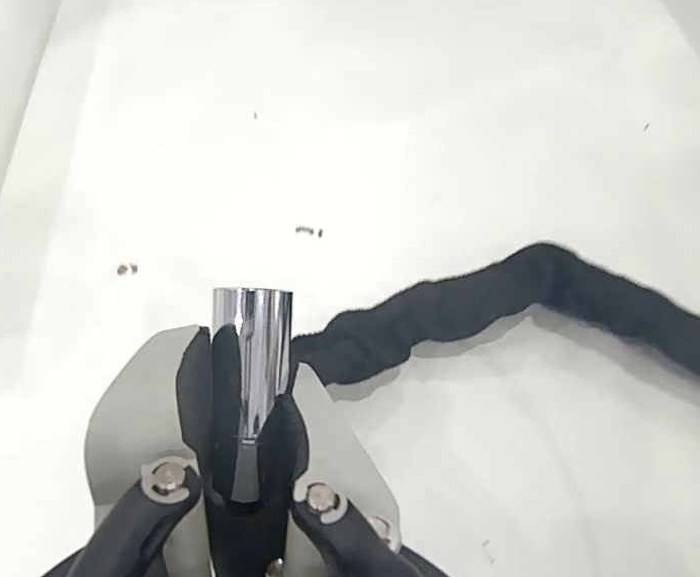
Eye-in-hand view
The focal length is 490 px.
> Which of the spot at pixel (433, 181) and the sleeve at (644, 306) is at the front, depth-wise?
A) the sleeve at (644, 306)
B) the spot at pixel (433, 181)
A
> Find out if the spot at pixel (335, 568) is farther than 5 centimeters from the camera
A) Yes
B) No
A
